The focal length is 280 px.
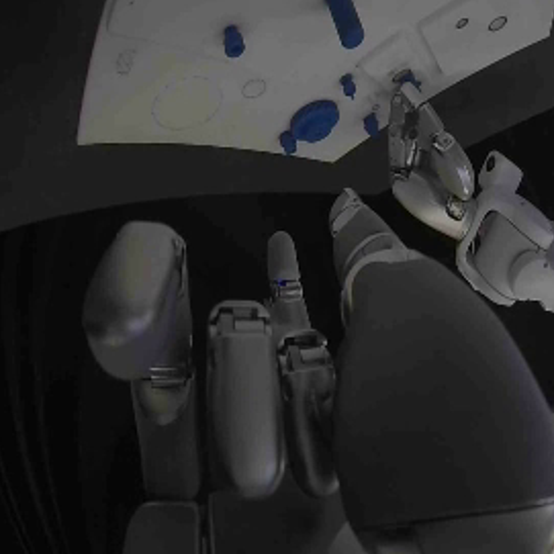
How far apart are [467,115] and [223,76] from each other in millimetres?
459

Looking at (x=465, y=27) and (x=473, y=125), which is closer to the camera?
(x=465, y=27)

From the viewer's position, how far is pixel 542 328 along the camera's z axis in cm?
77.8

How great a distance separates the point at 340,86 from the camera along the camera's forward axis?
0.27 m

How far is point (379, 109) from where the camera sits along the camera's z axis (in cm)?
33.9

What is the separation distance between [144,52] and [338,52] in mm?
164

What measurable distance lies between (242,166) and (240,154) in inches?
1.31

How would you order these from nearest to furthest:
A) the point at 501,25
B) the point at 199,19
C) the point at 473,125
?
the point at 199,19, the point at 501,25, the point at 473,125

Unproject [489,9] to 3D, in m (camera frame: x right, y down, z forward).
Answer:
(0.184, -0.216, 0.162)

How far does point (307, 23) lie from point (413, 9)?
0.10 meters

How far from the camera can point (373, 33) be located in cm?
20.6

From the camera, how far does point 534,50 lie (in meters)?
0.22

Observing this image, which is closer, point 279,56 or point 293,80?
point 279,56

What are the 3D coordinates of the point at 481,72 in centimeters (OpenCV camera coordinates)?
(27.2, -24.6, 27.6)

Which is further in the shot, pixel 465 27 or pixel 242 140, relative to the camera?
pixel 242 140

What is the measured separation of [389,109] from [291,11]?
0.24 meters

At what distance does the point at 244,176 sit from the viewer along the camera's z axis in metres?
0.42

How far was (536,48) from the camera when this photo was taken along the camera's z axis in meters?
0.21

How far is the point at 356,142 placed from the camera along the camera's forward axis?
1.381ft

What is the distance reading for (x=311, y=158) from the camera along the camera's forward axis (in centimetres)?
43.5

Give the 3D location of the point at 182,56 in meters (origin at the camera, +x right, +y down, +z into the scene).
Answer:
(-0.077, -0.131, 0.182)

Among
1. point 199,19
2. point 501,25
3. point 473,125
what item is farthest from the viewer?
point 473,125

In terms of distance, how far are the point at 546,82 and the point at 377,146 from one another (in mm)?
362
